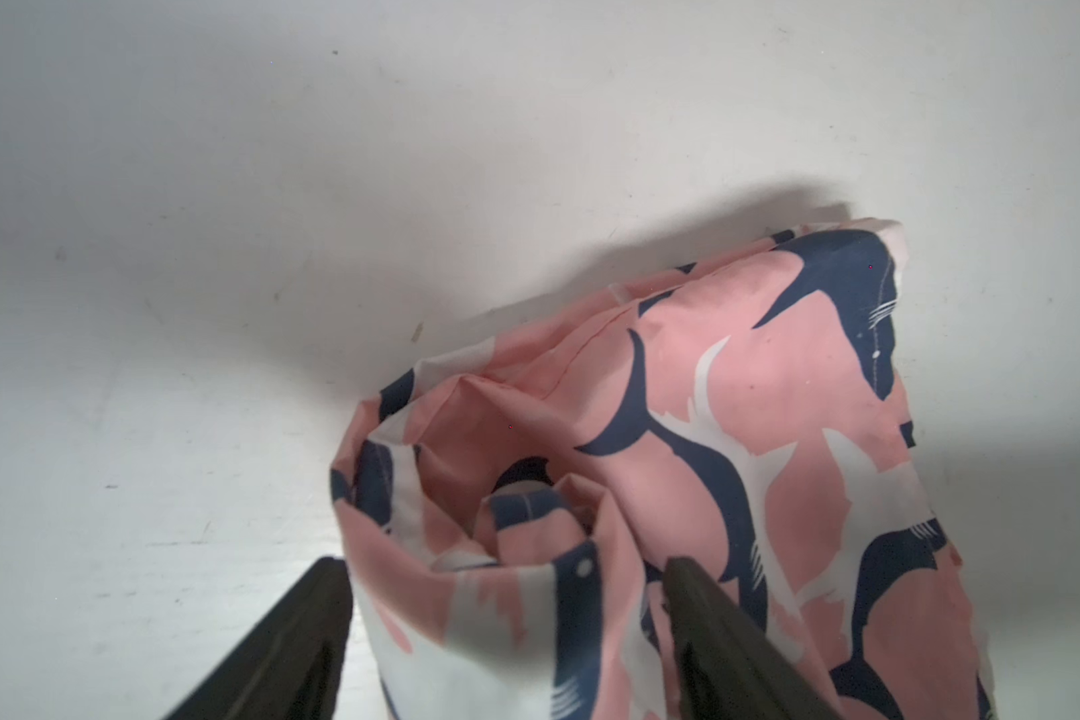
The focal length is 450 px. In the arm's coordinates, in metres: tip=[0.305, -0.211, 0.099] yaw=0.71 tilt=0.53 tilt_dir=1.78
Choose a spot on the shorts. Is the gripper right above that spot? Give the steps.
Shorts: pixel (744, 417)
Where the gripper would land: (452, 458)
Error right in the image ≈ 0.120 m
Error up in the image ≈ 0.013 m
Image right, in the arm's axes = (cos(yaw), sin(yaw)) = (cos(0.71), sin(0.71)) = (0.758, 0.652)
Image up, in the arm's axes = (-sin(yaw), cos(yaw)) = (-0.652, 0.758)
Move = error right × image right + error up × image up = 0.120 × (0.758, 0.652) + 0.013 × (-0.652, 0.758) = (0.082, 0.088) m
Goal = tip + move = (0.305, -0.211) + (0.082, 0.088) = (0.387, -0.123) m
Distance to move = √(0.082² + 0.088²) = 0.120 m
Lined up (within 0.02 m)? 0.120 ≥ 0.02, so no
